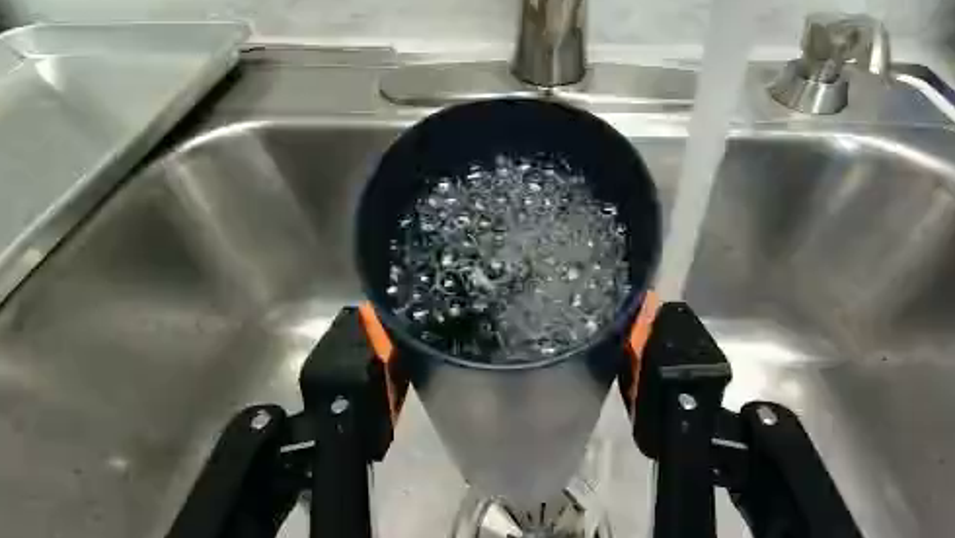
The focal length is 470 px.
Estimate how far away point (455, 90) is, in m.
0.347
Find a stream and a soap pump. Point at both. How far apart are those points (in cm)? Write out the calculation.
Stream: at (720, 86), depth ≈ 12.4 cm
Soap pump: at (825, 61), depth ≈ 31.5 cm
Difference in the image plane ≈ 17.3 cm
Depth difference = 31.5 - 12.4 = 19.1 cm
Distance = √(difference in the image plane² + depth difference²) = √(17.3² + 19.1²) = 25.8 cm
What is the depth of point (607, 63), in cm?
36.3
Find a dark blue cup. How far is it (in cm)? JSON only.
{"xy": [379, 203], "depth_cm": 12.2}
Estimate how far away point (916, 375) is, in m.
0.304
